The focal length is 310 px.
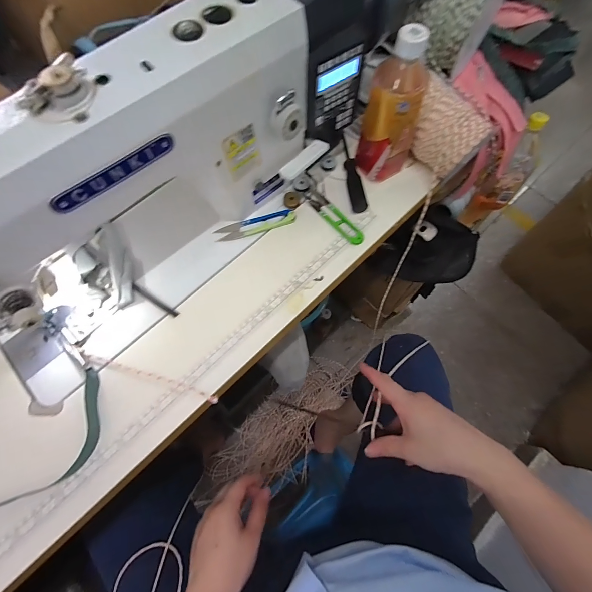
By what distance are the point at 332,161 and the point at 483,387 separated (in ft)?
3.211

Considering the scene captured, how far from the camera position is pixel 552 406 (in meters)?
0.983

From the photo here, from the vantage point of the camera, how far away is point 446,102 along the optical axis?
410mm

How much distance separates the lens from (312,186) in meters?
0.474

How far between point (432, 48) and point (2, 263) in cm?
61.1

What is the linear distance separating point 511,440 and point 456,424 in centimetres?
93.4

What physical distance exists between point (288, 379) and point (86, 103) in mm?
470

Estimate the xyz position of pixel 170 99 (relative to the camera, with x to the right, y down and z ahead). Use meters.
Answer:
(-0.108, -0.169, 0.263)

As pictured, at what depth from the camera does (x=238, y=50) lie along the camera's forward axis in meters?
0.272

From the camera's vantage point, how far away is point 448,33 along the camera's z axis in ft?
1.483

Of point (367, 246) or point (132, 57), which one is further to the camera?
point (367, 246)

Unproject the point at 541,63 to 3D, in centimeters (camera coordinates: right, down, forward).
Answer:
(40.2, -38.0, 50.2)

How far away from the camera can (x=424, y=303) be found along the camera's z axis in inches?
45.28

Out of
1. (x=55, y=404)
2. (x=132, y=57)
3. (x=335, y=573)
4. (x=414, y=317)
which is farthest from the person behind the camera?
(x=414, y=317)

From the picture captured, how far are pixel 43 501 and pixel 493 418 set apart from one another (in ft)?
3.902

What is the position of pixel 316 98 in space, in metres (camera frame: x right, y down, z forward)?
(0.025, -0.236, 0.368)

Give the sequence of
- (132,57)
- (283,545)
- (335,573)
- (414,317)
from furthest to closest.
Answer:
(414,317)
(283,545)
(335,573)
(132,57)

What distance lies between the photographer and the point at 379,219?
45.0cm

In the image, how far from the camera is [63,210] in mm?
259

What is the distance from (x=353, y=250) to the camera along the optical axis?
43.3cm

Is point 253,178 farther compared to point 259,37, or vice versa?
point 253,178

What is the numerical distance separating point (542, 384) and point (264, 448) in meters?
0.973

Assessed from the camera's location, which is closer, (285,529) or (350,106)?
(350,106)
